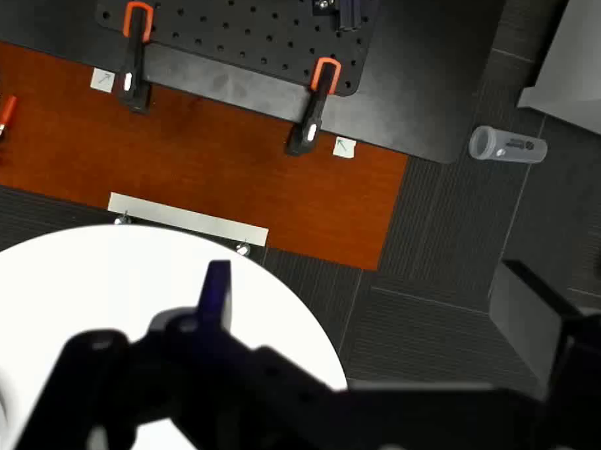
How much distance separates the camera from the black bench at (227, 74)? Around 56.9 cm.
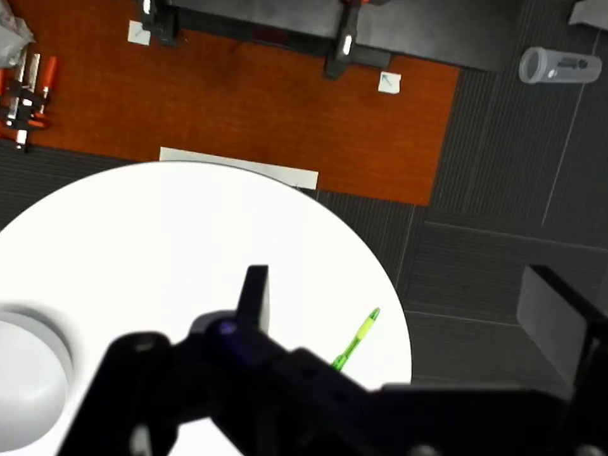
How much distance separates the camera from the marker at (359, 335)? Around 63.0 cm.
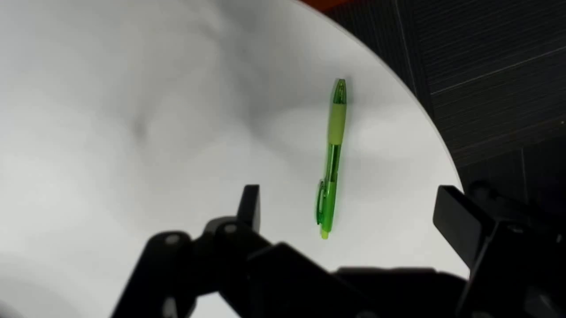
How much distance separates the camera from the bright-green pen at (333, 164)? Around 24.7 cm.
